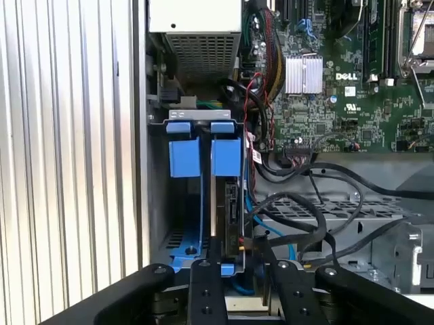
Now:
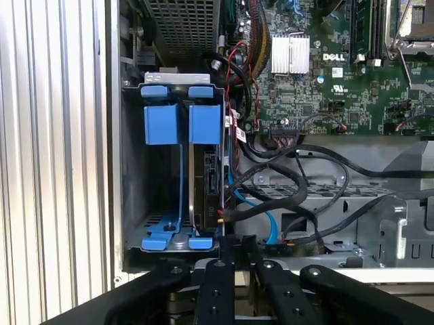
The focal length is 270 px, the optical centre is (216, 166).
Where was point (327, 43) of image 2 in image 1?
[339, 63]
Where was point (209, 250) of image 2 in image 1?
[231, 275]
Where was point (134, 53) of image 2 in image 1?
[158, 89]
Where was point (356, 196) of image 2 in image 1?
[370, 216]
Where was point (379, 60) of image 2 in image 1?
[392, 80]
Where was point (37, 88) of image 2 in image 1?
[60, 110]
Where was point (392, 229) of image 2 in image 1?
[408, 255]
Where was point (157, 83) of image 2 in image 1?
[181, 119]
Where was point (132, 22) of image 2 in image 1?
[156, 59]
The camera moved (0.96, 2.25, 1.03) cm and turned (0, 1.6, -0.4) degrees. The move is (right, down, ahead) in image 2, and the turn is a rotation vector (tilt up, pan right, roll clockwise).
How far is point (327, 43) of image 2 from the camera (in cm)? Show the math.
In image 1: (339, 63)
Lens distortion: small
Corrected for the turn = (339, 63) rotated by (0, -1.6, 0.4) degrees = (331, 65)
Shift in y = 65 - 43 = 22 px
Pixels from centre = 65 - 166 = -101 px
Depth = (focal length * move down - pixels from centre * move ahead) / shift = (270 * 2.25 - (-101) * 1.03) / 22 = (607.5 - (-104.03)) / 22 = 711.53 / 22 = 32.3 cm
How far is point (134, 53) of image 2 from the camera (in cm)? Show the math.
In image 1: (158, 89)
Lens distortion: small
Corrected for the turn = (158, 89) rotated by (0, -1.6, 0.4) degrees = (151, 88)
Shift in y = 88 - 53 = 35 px
Pixels from centre = 88 - 166 = -78 px
Depth = (focal length * move down - pixels from centre * move ahead) / shift = (270 * 2.25 - (-78) * 1.03) / 35 = (607.5 - (-80.34)) / 35 = 687.84 / 35 = 19.7 cm
